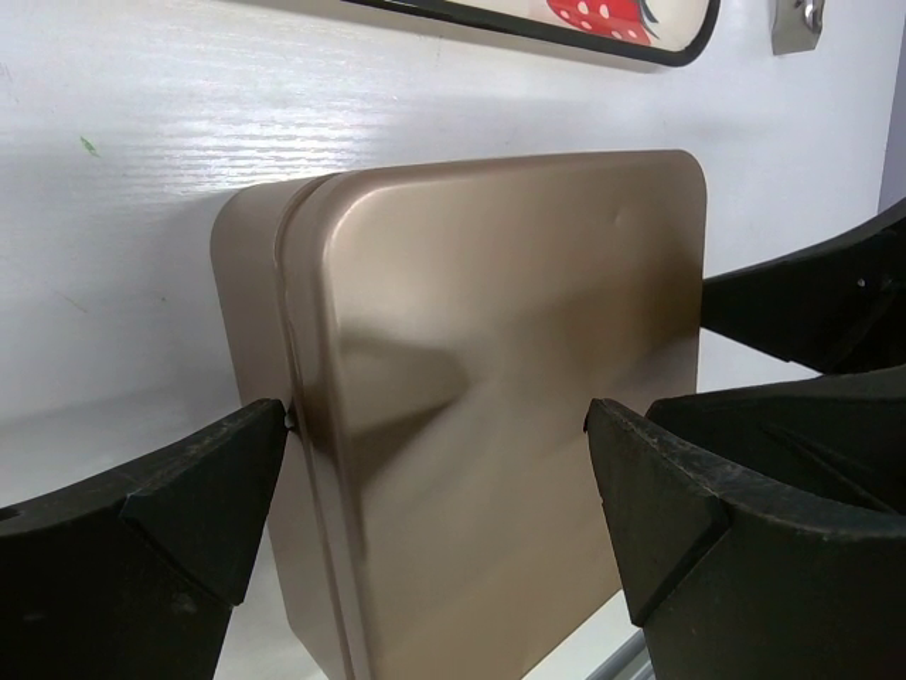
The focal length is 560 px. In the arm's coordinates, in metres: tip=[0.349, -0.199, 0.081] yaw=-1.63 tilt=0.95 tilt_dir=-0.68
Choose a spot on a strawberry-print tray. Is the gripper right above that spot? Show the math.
Strawberry-print tray: pixel (661, 31)
Spot straight below the gripper: (434, 407)
Offset right in the image ≈ 0.197 m
Offset up in the image ≈ 0.157 m
Image right, in the arm's axes = (cos(yaw), sin(yaw)) = (cos(-1.63), sin(-1.63)) = (-0.059, -0.998)
Image up, in the arm's axes = (-sin(yaw), cos(yaw)) = (0.998, -0.059)
Move = offset right × image right + offset up × image up = 0.197 × (-0.059, -0.998) + 0.157 × (0.998, -0.059) = (0.145, -0.206) m
Target = tip + move = (0.349, -0.199) + (0.145, -0.206) = (0.494, -0.405) m
Length of the move = √(0.145² + (-0.206)²) = 0.252 m
Lined up (within 0.02 m)? 0.252 ≥ 0.02, so no
